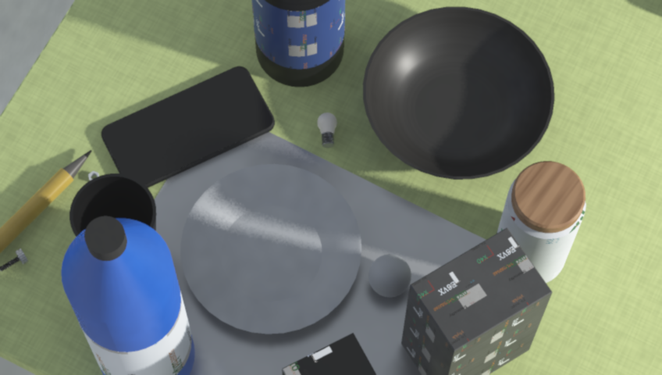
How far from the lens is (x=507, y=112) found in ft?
5.182

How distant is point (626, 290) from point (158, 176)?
456 millimetres

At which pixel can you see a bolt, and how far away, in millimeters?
[16,259], 1516 millimeters

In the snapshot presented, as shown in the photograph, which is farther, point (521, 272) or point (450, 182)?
point (450, 182)

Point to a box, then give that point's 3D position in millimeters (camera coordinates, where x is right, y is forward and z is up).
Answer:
[475, 310], at (119, 1332, -101)

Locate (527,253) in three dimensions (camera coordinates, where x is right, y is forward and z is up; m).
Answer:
(0.174, 1.437, -0.059)

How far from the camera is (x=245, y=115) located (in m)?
1.574

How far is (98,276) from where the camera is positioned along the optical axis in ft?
4.031

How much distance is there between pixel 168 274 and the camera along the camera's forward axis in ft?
4.163

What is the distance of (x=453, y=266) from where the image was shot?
134.6cm

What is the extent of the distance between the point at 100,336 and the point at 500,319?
32.6cm

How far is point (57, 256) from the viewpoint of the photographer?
5.010 feet

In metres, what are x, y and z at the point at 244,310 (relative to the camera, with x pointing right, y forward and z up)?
(-0.080, 1.495, -0.114)

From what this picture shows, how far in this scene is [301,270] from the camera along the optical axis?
1.518 meters

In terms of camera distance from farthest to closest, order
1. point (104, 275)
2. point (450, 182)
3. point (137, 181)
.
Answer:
point (450, 182) → point (137, 181) → point (104, 275)

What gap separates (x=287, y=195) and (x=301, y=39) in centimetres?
15.1

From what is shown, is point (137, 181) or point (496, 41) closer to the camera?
point (137, 181)

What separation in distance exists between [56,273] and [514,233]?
433 mm

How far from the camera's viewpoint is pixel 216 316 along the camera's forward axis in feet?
4.868
